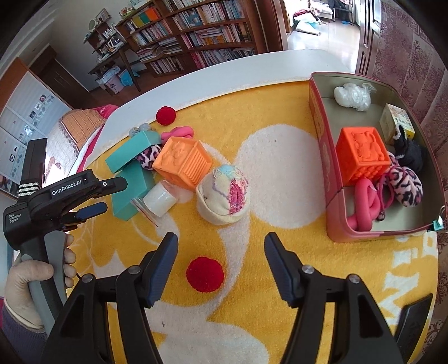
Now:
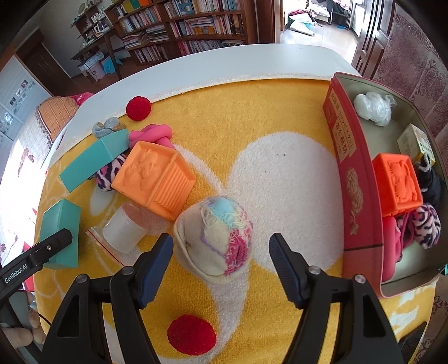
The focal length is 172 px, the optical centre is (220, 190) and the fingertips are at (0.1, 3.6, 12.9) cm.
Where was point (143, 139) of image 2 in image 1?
[173, 135]
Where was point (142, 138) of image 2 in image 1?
[172, 135]
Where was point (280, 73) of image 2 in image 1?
[274, 80]
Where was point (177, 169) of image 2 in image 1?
[198, 153]
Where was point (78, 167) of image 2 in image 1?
[124, 154]
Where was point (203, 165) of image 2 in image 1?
[217, 153]
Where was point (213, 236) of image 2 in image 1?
[219, 184]
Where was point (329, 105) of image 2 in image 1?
[311, 100]
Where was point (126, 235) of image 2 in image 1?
[161, 201]
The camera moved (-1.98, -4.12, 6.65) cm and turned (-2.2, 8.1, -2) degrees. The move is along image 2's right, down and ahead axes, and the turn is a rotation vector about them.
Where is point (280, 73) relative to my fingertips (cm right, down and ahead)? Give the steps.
Match in image 1: (274, 80)
Lens distortion: significant, but it mostly cancels in the depth
Corrected for the turn = (274, 80) rotated by (2.2, -8.1, 2) degrees = (253, 76)
Shift in x = 253 - 280 = -27 px
Pixels from centre = 253 - 220 = 33 px
Depth = (focal length * move right - pixels from centre * move ahead) / shift = (172 * (-1.98) - 33 * 6.65) / (-27) = (-340.56 - 219.45) / (-27) = -560.01 / (-27) = 20.7 cm
Right of the camera ≈ 9.2 cm
Down from the camera ≈ -18.0 cm
From the fingertips = (right, down, depth) - fingertips = (9.2, -18.0, 20.7) - (0.1, 3.6, 12.9) = (9.1, -21.6, 7.8) cm
If I closed now, would that point be between the fingertips? no
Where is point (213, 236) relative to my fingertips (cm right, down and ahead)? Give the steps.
Match in image 1: (219, 184)
Lens distortion: small
Corrected for the turn = (219, 184) rotated by (2.2, -8.1, 2) degrees = (195, 177)
Shift in y = 177 - 236 = -59 px
Pixels from centre = 177 - 190 = -13 px
Depth = (focal length * move down - pixels from centre * move ahead) / shift = (172 * (-4.12) - (-13) * 6.65) / (-59) = (-708.64 - (-86.45)) / (-59) = -622.19 / (-59) = 10.5 cm
Right of the camera = (x - centre x) * depth / focal length = (213 - 220) * 10.5 / 172 = -0.4 cm
Down from the camera = (y - centre y) * depth / focal length = (236 - 190) * 10.5 / 172 = 2.8 cm
From the fingertips = (right, down, depth) - fingertips = (-0.4, 2.8, 10.5) - (0.1, 3.6, 12.9) = (-0.5, -0.8, -2.4) cm
If I closed now, would that point be between the fingertips? maybe
